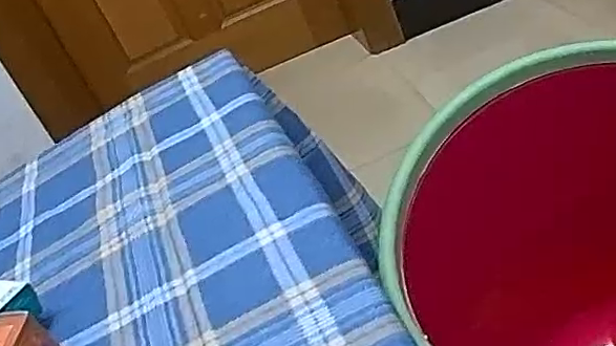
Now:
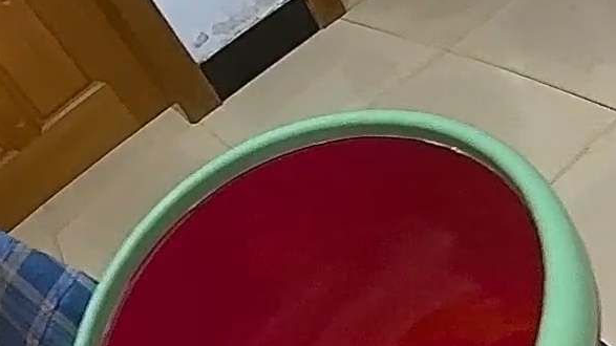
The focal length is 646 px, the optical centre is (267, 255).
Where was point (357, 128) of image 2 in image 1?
out of view
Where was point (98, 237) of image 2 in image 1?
hidden
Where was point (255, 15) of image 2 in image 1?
out of view
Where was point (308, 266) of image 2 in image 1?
[582, 170]
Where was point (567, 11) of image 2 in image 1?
out of view
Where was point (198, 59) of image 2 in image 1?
out of view
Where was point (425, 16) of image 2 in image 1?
[615, 10]
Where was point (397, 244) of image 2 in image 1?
out of view
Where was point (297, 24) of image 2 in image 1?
out of view
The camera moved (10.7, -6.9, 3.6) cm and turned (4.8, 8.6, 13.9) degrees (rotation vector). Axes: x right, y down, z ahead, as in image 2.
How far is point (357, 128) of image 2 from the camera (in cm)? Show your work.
Match in image 1: out of view, so can't triangulate
Depth ≈ 30.2 cm
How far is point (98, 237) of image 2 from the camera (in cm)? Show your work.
Match in image 1: hidden, so can't triangulate
Depth ≈ 155.7 cm
